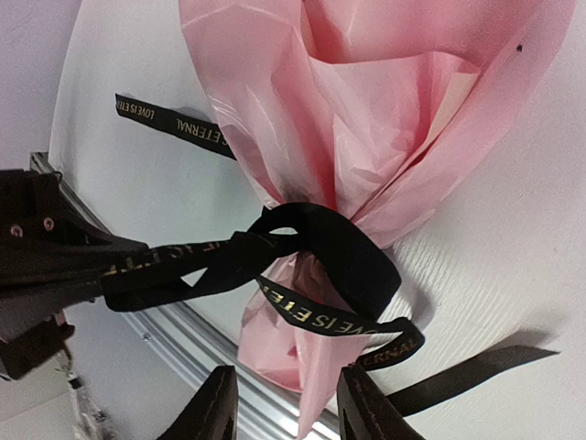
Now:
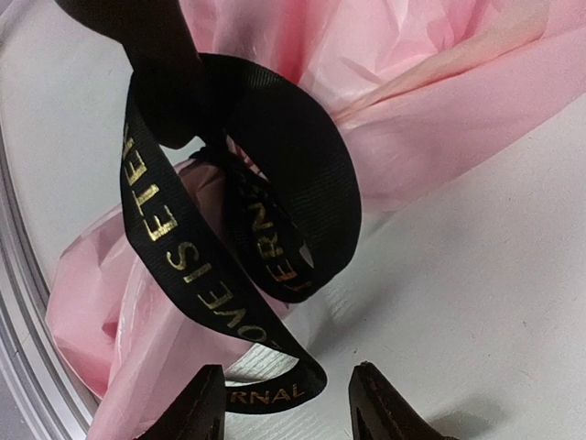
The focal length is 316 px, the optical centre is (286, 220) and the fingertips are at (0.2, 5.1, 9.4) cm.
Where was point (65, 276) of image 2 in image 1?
[251, 336]
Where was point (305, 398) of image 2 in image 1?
[417, 347]
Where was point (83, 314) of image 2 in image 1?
[272, 352]
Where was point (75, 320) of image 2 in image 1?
[268, 356]
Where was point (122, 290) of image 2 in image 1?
[293, 333]
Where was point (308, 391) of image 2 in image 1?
[418, 342]
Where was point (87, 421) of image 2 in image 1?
[290, 410]
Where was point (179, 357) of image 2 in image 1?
[337, 352]
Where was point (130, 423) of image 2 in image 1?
[321, 397]
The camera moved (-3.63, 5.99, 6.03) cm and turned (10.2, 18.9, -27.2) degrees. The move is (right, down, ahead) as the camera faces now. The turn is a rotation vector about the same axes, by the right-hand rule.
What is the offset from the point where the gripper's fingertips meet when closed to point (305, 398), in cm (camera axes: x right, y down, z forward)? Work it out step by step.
In image 1: (417, 347)
Lens distortion: too large to triangulate
Estimated depth ≈ 12.7 cm
Right of the camera ≈ 0.9 cm
Down from the camera ≈ 8.0 cm
From the fingertips = (right, down, depth) - fingertips = (0.9, 8.0, 12.7) - (0.2, 5.1, 9.4) = (0.7, 2.9, 3.3) cm
If I closed now, would that point be between the fingertips? no
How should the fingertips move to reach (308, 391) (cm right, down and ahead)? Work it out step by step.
In image 1: (418, 342)
Lens distortion: too large to triangulate
Estimated depth ≈ 12.6 cm
Right of the camera ≈ 1.0 cm
Down from the camera ≈ 7.6 cm
From the fingertips = (right, down, depth) - fingertips = (1.0, 7.6, 12.6) - (0.2, 5.1, 9.4) = (0.8, 2.5, 3.2) cm
If I closed now, would that point be between the fingertips? no
